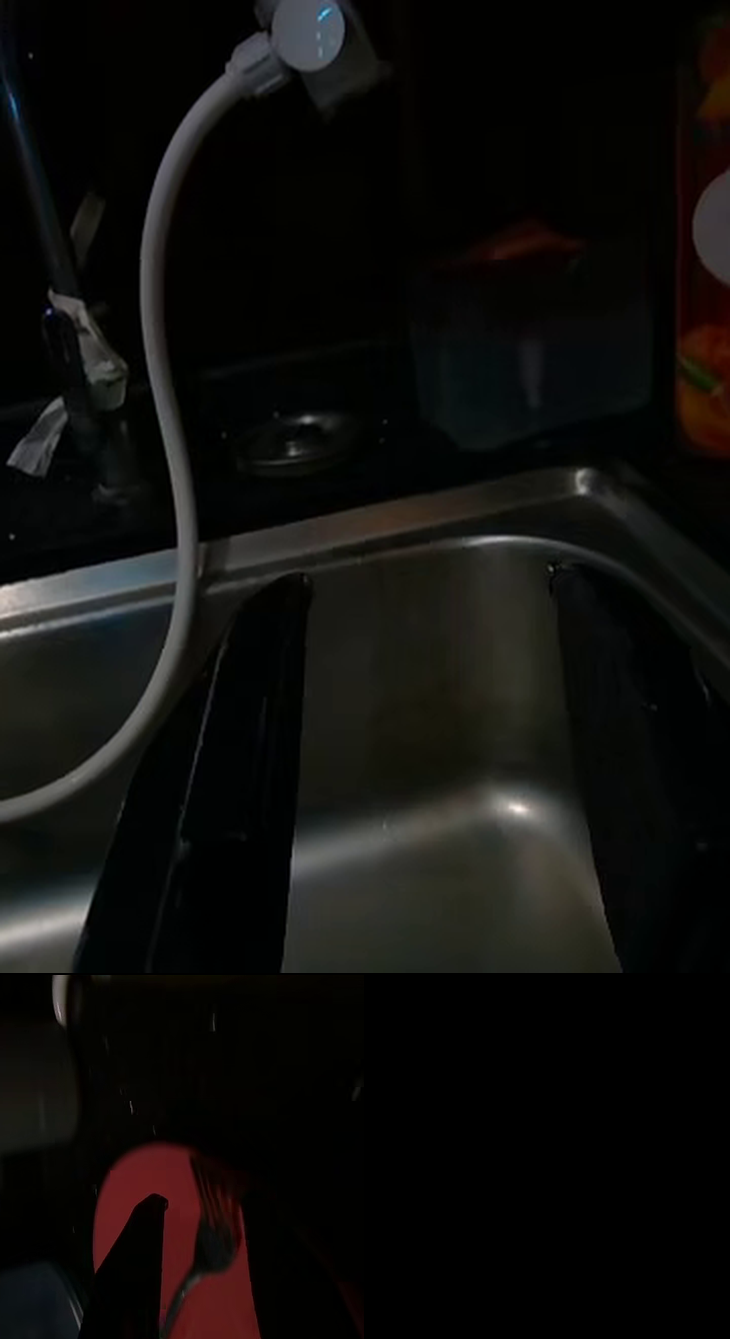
<question>Out of the spot at x=77, y=1019 and the fork at x=205, y=1238, which one is the farther away?</question>
<answer>spot at x=77, y=1019</answer>
<question>The spot at x=76, y=1282 and the fork at x=205, y=1238: distance? (Unit: centimetres) Number only.</question>
<answer>27.1</answer>
<question>How far away from the viewer does the spot at x=151, y=1114 sit? (Unit: centimetres) Number only.</question>
<answer>20.7</answer>
